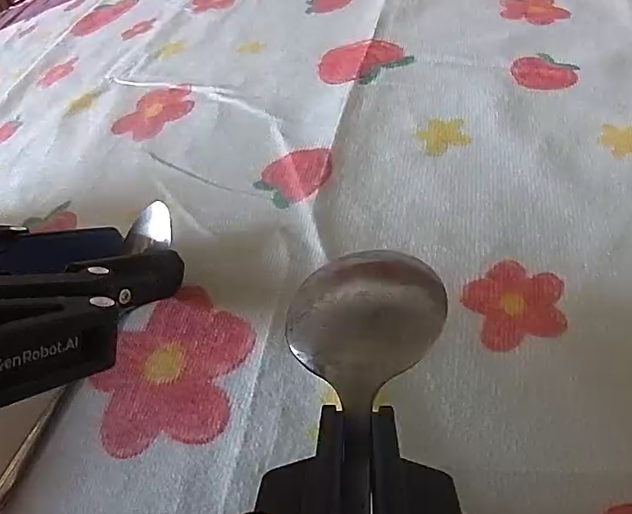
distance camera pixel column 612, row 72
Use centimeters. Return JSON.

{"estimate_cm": 23.6}

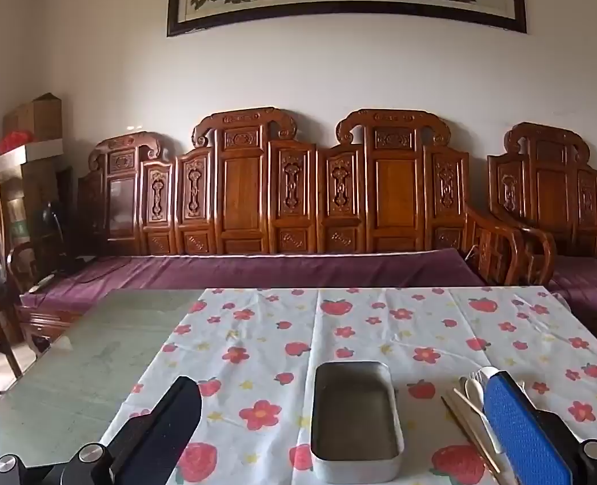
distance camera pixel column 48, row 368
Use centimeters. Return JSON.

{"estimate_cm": 64.4}

